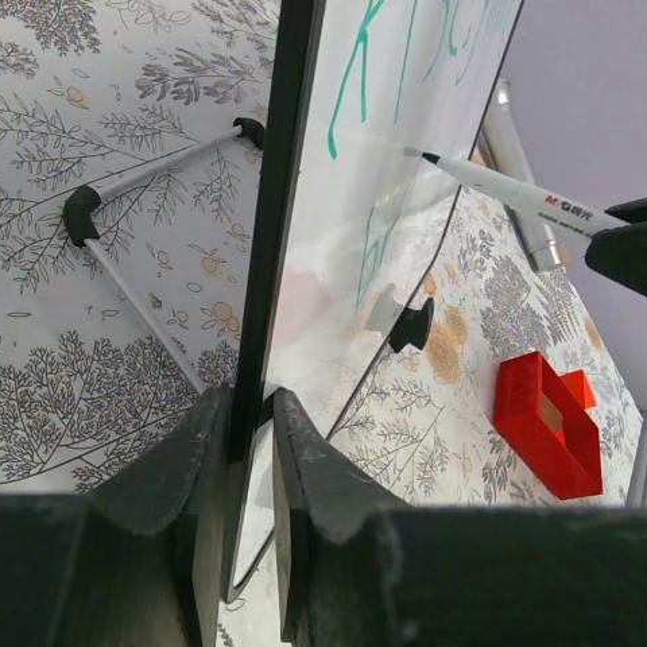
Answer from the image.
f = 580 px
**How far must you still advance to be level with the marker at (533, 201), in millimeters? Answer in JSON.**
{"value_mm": 76}

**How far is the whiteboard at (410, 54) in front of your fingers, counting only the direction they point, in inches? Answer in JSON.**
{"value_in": 2.4}

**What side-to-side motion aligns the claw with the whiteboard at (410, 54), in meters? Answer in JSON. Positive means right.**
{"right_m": 0.040}

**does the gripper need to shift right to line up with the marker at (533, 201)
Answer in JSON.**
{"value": true}

